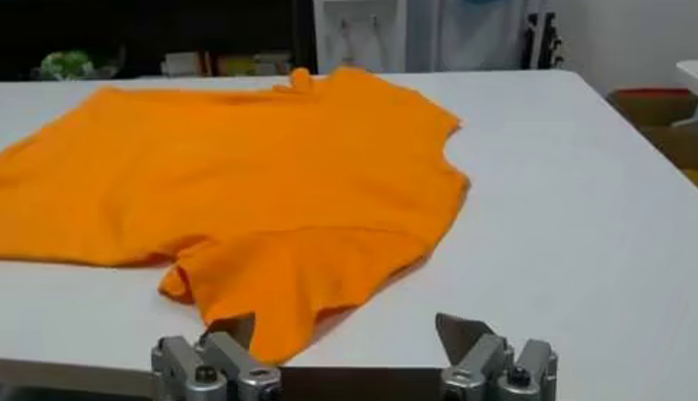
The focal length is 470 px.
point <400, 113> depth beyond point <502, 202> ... 17.5 centimetres.
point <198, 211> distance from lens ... 42.2 centimetres.
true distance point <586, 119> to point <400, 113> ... 21.8 centimetres.
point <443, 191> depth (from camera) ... 43.4 centimetres.
